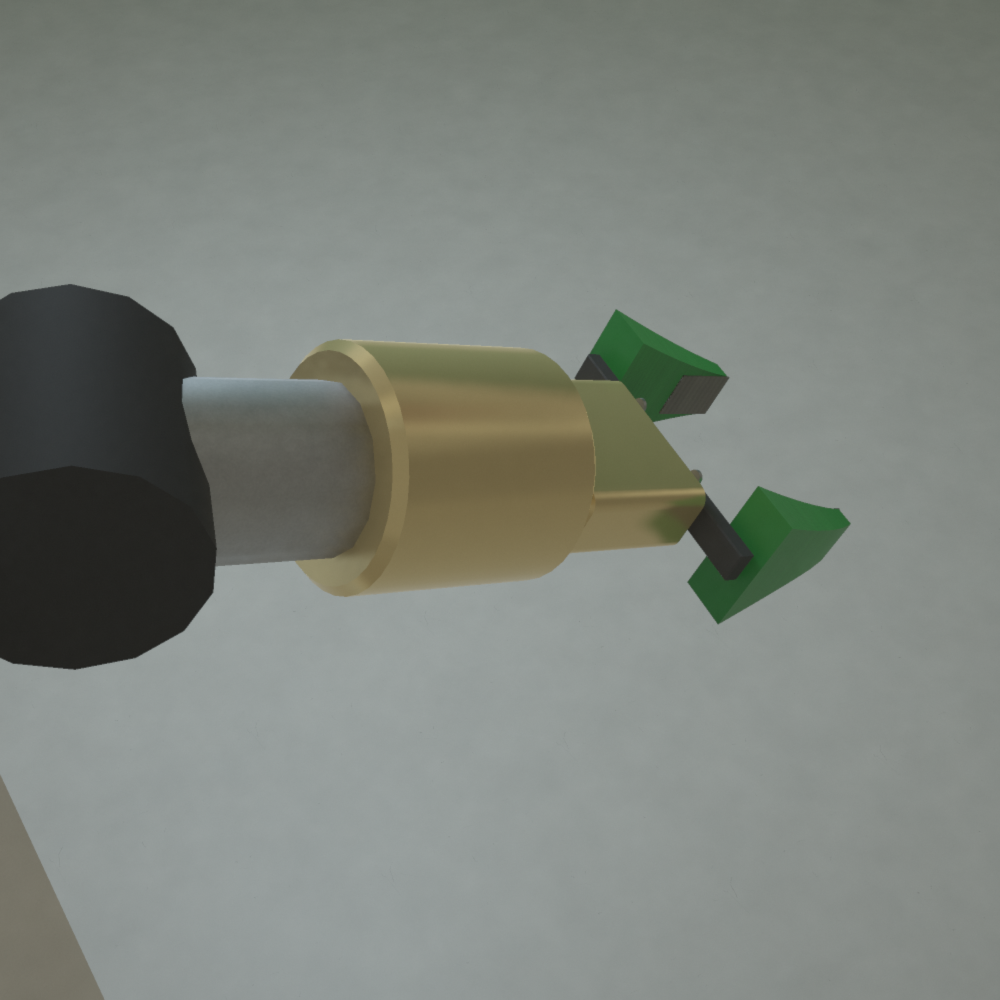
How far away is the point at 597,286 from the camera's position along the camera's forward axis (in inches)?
75.64

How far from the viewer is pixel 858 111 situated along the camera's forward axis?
2.28 m

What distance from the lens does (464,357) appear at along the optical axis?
371 mm

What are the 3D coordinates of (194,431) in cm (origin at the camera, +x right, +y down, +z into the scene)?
(-7.2, -1.6, 31.7)

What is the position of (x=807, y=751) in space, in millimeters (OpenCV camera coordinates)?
(303, 248, 1332)

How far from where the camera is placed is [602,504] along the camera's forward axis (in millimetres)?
391

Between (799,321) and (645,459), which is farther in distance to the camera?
(799,321)

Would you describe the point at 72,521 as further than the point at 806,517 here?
No

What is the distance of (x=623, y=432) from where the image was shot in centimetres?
42.2

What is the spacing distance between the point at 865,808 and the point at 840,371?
67.8 cm

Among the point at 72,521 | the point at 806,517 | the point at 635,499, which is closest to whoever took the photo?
the point at 72,521

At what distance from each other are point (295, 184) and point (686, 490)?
1.84 meters

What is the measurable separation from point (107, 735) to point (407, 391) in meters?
1.11

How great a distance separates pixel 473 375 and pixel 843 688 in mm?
1109

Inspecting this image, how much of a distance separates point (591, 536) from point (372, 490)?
80 millimetres

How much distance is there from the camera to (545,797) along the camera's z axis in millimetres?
1298

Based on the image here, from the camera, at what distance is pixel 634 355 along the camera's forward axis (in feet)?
1.49

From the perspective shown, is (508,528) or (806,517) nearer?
(508,528)

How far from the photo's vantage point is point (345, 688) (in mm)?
1400

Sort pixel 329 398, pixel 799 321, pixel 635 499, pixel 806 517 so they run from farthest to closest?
pixel 799 321 → pixel 806 517 → pixel 635 499 → pixel 329 398

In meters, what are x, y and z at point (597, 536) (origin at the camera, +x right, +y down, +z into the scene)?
(0.029, 0.011, 0.401)

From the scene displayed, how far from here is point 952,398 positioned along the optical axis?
5.658ft

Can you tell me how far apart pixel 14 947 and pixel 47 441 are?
14.5 centimetres
